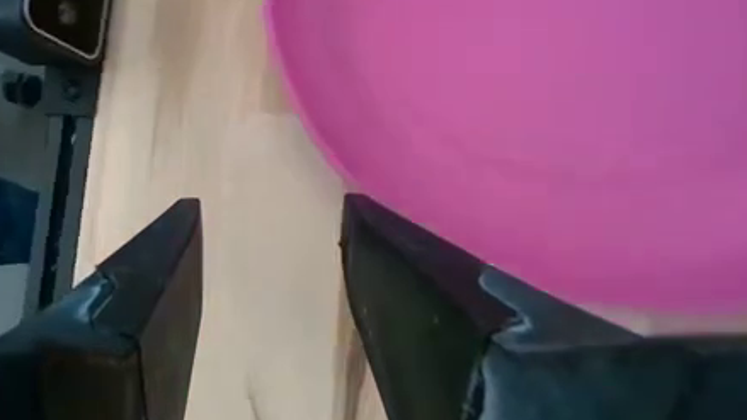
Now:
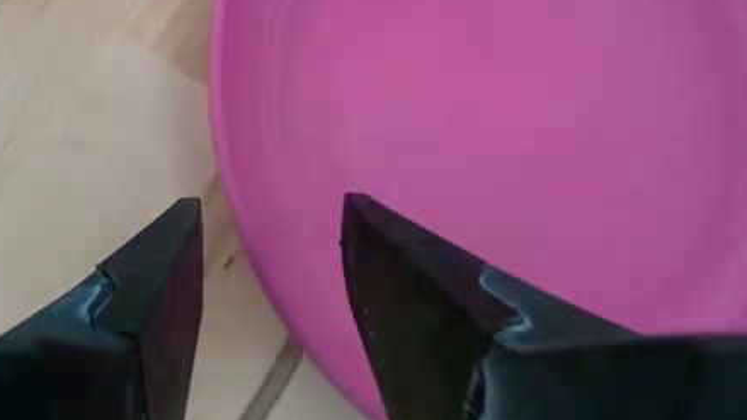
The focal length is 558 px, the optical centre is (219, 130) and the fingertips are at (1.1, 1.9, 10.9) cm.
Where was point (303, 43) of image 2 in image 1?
[357, 46]
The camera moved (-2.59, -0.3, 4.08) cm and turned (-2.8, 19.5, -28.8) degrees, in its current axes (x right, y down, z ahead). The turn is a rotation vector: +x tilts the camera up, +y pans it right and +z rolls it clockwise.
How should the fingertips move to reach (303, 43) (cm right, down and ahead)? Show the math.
In image 1: (357, 46)
Lens distortion: small
With the camera's turn undone = (357, 46) rotated by (2.8, -19.5, 28.8) degrees = (201, 51)
Parallax in x = 201 - 303 = -102 px
Pixels from centre = 201 - 219 = -18 px
Depth = (focal length * move right - pixels from centre * move ahead) / parallax = (558 * (-2.59) - (-18) * 4.08) / (-102) = (-1445.22 - (-73.44)) / (-102) = -1371.78 / (-102) = 13.4 cm
Right of the camera = (x - centre x) * depth / focal length = (303 - 219) * 13.4 / 558 = 2.0 cm
Down from the camera = (y - centre y) * depth / focal length = (43 - 130) * 13.4 / 558 = -2.1 cm
Offset = (right, down, depth) - fingertips = (2.0, -2.1, 13.4) - (1.1, 1.9, 10.9) = (0.9, -4.0, 2.5) cm
Between the fingers? no
